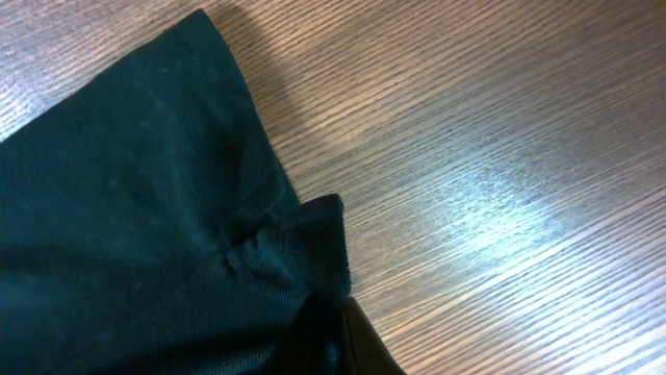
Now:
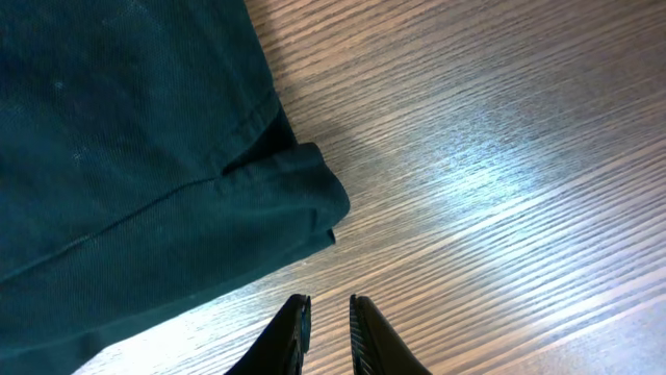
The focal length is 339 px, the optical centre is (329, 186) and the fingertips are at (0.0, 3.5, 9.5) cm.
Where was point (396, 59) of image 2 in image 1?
[393, 146]
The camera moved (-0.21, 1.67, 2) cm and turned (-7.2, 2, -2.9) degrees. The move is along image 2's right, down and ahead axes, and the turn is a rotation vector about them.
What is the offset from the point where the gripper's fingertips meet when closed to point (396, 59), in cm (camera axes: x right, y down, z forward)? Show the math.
Same point in image 1: (393, 146)
Lens distortion: small
Without the rotation = (393, 146) rotated by (7.2, -2, 2.9) degrees = (385, 105)
Shift in y = 105 - 59 = 46 px
Pixels from centre = 105 - 186 = -81 px
Depth = (focal length * move down - pixels from centre * move ahead) / shift = (339 * 1.67 - (-81) * 2) / 46 = (566.13 - (-162)) / 46 = 728.13 / 46 = 15.8 cm
Right of the camera = (x - centre x) * depth / focal length = (396 - 329) * 15.8 / 339 = 3.1 cm
Down from the camera = (y - centre y) * depth / focal length = (59 - 186) * 15.8 / 339 = -5.9 cm
From the fingertips = (right, down, depth) - fingertips = (3.1, -5.9, 15.8) - (0.0, 3.5, 9.5) = (3.1, -9.4, 6.3) cm
Is that point where the fingertips would close? no
